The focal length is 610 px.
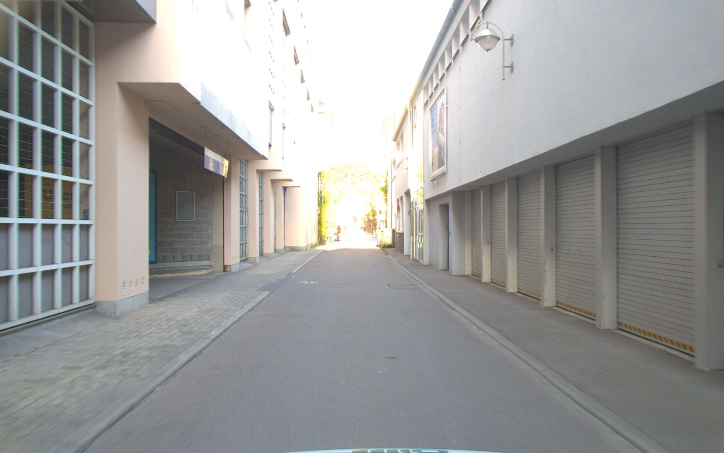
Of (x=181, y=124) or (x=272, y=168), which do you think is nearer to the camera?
(x=181, y=124)

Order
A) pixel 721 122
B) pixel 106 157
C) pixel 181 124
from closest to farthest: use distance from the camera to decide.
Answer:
pixel 721 122 → pixel 106 157 → pixel 181 124

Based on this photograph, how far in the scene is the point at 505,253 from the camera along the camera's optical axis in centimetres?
1573

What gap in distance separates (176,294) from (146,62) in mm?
4976

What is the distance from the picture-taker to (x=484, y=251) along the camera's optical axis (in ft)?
55.8

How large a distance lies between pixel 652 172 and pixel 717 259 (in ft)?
7.08

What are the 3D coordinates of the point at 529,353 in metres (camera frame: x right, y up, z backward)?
(2.01, -1.55, -7.58)

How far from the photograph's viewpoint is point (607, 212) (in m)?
9.11

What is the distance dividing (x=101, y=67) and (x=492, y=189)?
10.8m

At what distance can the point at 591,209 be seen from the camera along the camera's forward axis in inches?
400

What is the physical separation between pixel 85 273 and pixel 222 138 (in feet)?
23.0

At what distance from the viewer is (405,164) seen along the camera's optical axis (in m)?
34.4

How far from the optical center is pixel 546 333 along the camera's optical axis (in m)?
8.72

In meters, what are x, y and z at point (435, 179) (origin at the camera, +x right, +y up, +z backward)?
(2.52, 1.53, -22.72)

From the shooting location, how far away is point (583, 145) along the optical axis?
30.4 ft

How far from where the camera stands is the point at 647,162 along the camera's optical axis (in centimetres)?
834

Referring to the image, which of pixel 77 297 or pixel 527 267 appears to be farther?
pixel 527 267

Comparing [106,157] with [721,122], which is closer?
[721,122]

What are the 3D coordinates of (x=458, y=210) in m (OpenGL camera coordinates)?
(2.95, 0.39, -19.87)

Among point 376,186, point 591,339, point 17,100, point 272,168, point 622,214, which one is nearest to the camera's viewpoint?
point 17,100

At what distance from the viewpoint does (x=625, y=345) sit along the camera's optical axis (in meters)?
7.67

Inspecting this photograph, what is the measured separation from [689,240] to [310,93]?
36992 millimetres

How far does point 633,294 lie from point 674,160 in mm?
2128
